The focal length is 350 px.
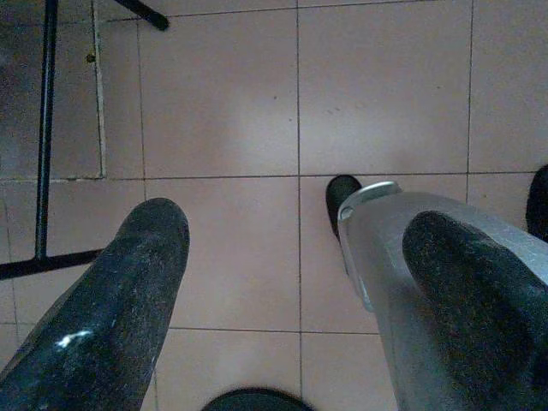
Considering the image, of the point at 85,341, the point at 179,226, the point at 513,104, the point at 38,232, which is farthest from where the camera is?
the point at 513,104

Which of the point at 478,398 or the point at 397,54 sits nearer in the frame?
the point at 478,398

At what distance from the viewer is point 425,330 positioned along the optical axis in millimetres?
100

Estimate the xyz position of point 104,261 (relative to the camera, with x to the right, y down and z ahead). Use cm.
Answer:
(-3.3, 1.1, 6.7)

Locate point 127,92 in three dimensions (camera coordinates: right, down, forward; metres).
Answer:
(-0.264, -0.199, 0.612)

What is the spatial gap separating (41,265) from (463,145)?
0.658 m

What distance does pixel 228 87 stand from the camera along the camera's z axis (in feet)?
1.969

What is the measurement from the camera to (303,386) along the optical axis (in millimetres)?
645

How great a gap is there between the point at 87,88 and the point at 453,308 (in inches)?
27.37

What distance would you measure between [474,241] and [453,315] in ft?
0.056

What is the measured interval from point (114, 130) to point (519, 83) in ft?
2.267

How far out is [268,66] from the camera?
1.939 ft

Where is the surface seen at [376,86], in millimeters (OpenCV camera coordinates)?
(166, -197, 581)

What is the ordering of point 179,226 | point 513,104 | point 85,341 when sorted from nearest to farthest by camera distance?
point 85,341
point 179,226
point 513,104

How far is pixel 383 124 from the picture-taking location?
0.585 metres

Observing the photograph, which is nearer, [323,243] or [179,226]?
[179,226]

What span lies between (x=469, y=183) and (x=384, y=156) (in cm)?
14.9

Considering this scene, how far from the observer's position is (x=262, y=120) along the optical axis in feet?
1.971

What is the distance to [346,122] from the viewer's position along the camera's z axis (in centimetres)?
59.0

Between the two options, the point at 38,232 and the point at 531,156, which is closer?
the point at 38,232

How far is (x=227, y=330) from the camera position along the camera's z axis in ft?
2.125

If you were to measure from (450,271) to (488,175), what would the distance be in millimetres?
597

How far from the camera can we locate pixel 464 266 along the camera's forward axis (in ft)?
0.238
